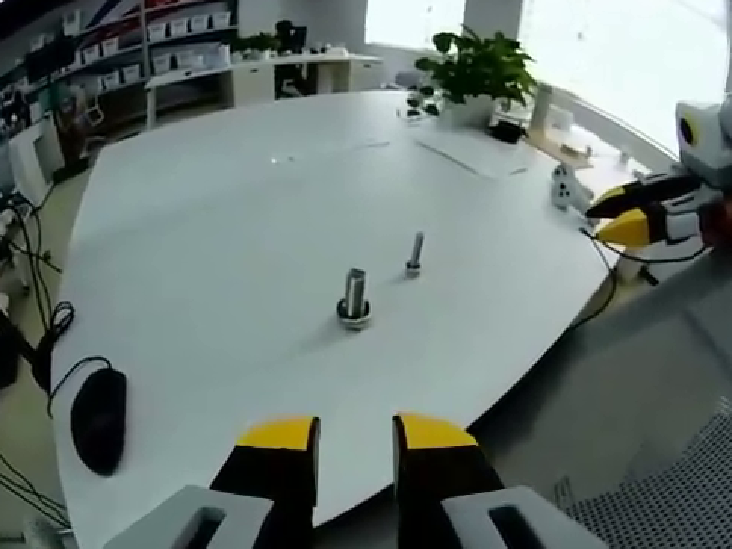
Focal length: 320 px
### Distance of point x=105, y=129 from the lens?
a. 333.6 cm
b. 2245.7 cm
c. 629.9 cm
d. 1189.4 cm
a. 333.6 cm

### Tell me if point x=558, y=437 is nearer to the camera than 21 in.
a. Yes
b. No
a. Yes

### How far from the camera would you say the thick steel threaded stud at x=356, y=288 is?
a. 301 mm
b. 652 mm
a. 301 mm

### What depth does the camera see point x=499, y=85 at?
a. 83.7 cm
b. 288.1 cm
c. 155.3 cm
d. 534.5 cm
a. 83.7 cm

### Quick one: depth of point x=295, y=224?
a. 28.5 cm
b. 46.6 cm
b. 46.6 cm

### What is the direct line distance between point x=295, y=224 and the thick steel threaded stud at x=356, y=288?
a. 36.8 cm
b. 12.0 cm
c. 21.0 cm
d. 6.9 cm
c. 21.0 cm

